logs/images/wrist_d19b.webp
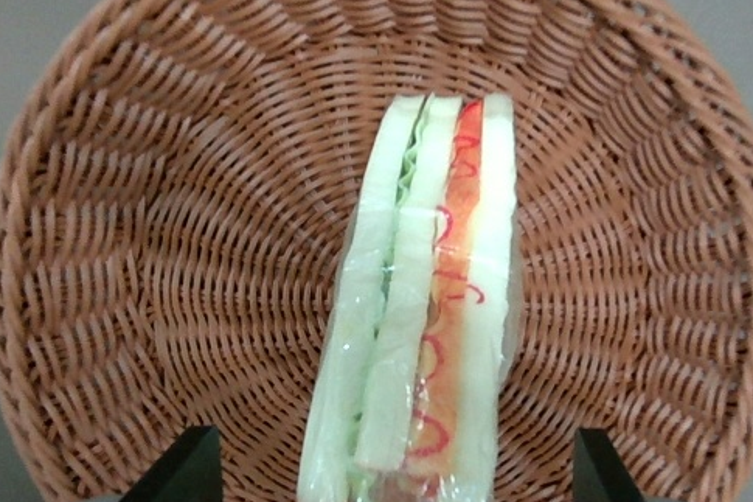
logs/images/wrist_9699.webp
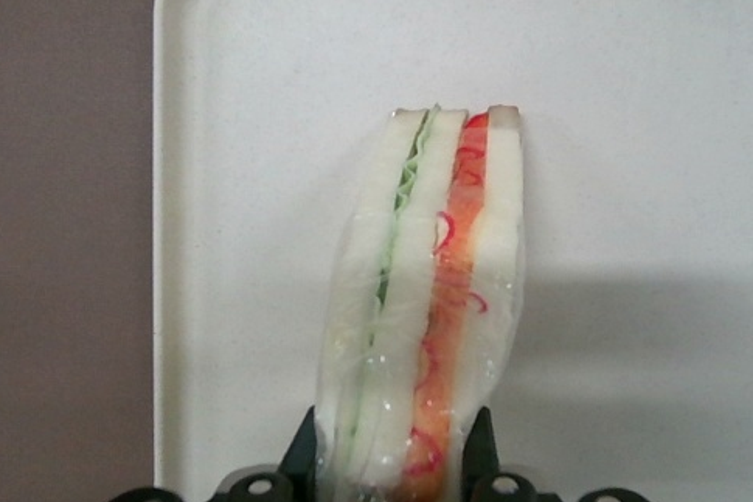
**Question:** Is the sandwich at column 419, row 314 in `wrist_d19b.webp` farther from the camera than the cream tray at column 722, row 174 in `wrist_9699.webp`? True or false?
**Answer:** False

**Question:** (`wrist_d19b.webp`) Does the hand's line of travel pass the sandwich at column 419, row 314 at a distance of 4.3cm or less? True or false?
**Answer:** True

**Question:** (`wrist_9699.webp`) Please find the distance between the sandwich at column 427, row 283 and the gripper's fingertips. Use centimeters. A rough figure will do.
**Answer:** 4

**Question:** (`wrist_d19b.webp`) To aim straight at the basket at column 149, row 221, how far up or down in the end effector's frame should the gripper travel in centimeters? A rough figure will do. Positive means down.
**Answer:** -5

